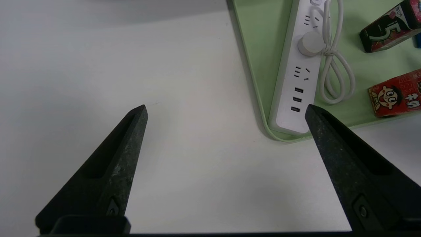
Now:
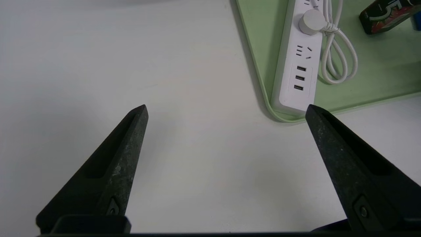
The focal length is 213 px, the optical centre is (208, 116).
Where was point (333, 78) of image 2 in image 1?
[330, 97]
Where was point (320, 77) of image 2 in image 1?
[318, 97]
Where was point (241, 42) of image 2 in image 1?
[241, 61]
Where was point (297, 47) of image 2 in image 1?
[295, 68]
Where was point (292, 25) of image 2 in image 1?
[292, 46]
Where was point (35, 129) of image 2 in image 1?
[44, 145]
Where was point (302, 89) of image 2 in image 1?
[298, 110]
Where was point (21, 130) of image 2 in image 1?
[31, 146]
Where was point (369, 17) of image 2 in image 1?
[369, 37]
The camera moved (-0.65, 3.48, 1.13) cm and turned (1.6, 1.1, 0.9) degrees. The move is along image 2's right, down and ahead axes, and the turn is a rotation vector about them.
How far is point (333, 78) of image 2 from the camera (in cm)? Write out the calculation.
Same point in image 1: (330, 97)
Lens distortion: small
Without the rotation = (330, 97) rotated by (-1.6, -1.1, -0.9) degrees = (324, 101)
Parallax in y = 101 − 78 = 23 px
Pixels from centre = 101 − 116 = -15 px
Depth = (focal length × move down − pixels from centre × move ahead) / parallax = (213 × 3.48 − (-15) × 1.13) / 23 = (741.24 − (-16.95)) / 23 = 758.19 / 23 = 33.0 cm
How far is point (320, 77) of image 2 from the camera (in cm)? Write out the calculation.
Same point in image 1: (318, 97)
Lens distortion: small
Without the rotation = (318, 97) rotated by (-1.6, -1.1, -0.9) degrees = (312, 101)
Parallax in y = 101 − 77 = 24 px
Pixels from centre = 101 − 116 = -15 px
Depth = (focal length × move down − pixels from centre × move ahead) / parallax = (213 × 3.48 − (-15) × 1.13) / 24 = (741.24 − (-16.95)) / 24 = 758.19 / 24 = 31.6 cm
